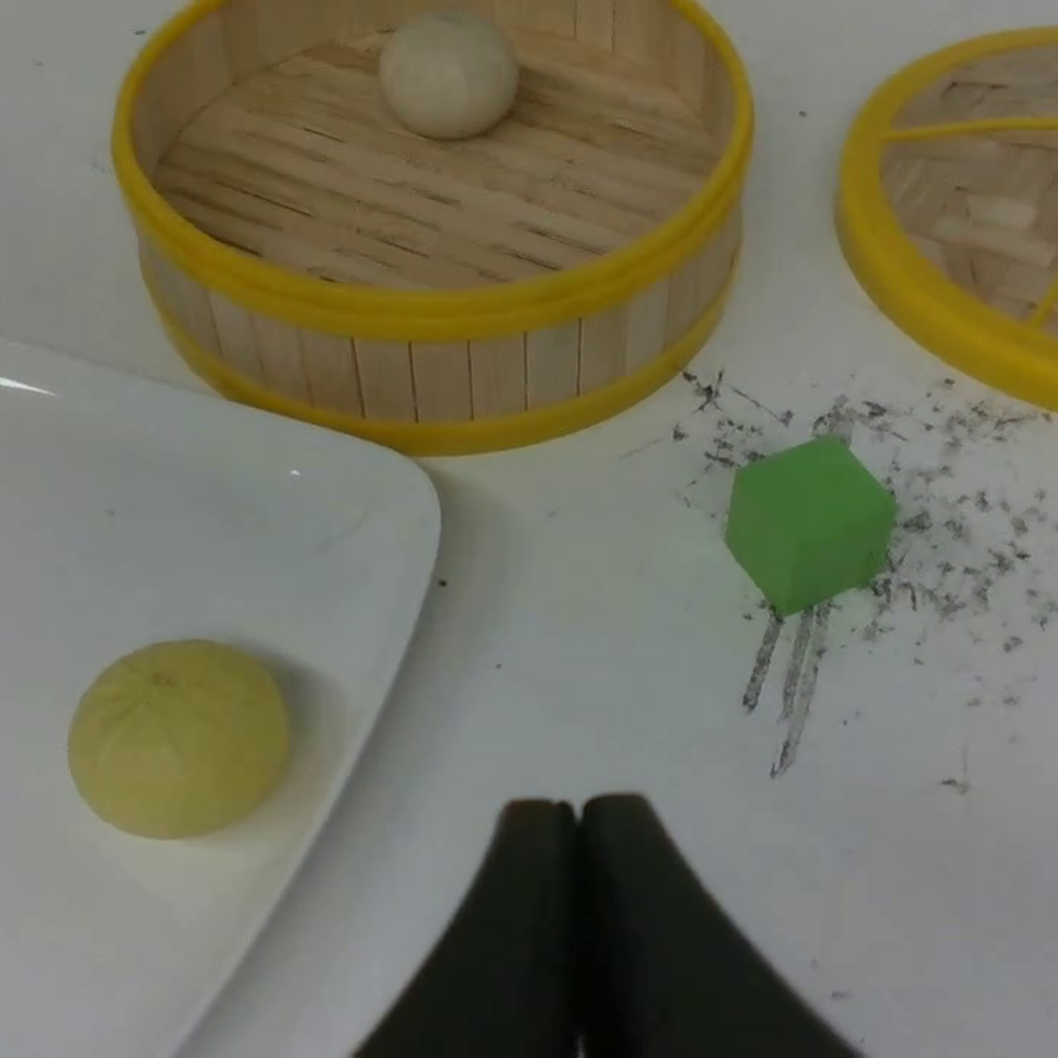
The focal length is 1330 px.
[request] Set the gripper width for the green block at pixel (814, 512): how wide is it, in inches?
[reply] 1.9
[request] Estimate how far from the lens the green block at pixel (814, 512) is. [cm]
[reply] 38.3
